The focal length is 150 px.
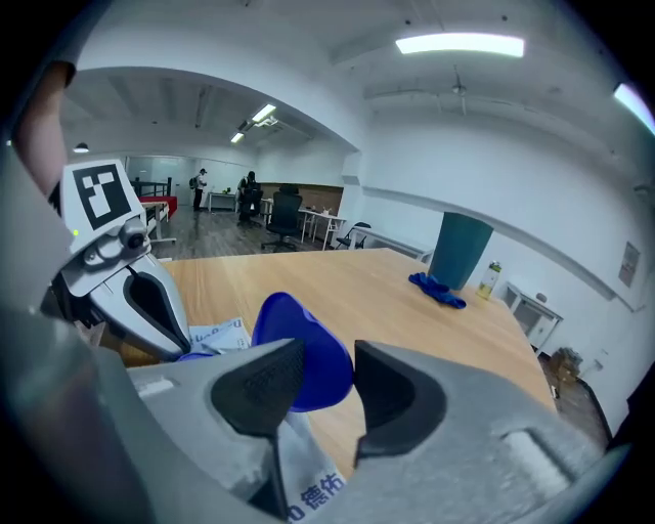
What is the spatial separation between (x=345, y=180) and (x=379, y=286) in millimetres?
2931

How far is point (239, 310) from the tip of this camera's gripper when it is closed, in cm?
16.5

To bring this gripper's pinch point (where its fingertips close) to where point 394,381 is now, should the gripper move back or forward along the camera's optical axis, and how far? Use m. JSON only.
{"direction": "back", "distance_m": 0.049}

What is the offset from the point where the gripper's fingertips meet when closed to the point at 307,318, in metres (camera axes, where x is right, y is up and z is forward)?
(-0.010, 0.011, 0.003)

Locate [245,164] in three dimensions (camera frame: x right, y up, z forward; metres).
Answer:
(-3.145, 3.634, 4.722)

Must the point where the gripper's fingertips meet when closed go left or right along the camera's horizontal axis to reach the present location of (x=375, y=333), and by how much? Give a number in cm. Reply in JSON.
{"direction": "right", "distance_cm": 8.0}

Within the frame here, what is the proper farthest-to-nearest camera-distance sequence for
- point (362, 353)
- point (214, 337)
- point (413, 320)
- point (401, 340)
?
point (413, 320)
point (401, 340)
point (214, 337)
point (362, 353)

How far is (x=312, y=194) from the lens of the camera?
363.2 centimetres

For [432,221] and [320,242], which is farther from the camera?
[320,242]

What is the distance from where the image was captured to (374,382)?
7.1 cm

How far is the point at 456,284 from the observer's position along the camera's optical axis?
507 millimetres

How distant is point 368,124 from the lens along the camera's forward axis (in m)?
2.241

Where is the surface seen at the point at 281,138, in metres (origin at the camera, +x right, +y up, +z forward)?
(-1.541, 3.962, 4.042)

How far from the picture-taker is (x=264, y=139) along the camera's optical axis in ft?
14.449

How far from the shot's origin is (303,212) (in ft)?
11.219

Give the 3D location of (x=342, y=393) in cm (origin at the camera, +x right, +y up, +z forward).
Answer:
(0.8, -8.7, 8.4)

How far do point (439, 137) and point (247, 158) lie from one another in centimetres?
593.0

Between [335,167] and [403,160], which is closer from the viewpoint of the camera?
[403,160]

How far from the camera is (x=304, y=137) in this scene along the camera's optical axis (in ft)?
11.355

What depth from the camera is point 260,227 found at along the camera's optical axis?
3820mm

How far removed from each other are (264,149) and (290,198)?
13.925ft

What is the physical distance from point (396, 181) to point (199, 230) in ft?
12.921

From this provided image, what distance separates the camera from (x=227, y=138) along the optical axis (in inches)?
152.84

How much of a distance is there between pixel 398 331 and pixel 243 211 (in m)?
4.156

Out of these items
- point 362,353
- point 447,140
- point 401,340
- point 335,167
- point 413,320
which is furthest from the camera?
point 335,167

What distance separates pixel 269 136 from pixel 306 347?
248.26 inches

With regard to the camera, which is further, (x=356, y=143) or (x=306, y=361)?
(x=356, y=143)
